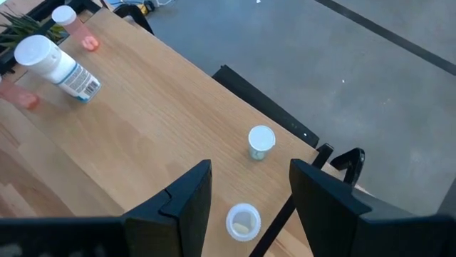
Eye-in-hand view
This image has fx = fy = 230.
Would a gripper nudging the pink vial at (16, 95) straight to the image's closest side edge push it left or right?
Left
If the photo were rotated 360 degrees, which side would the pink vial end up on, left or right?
Left
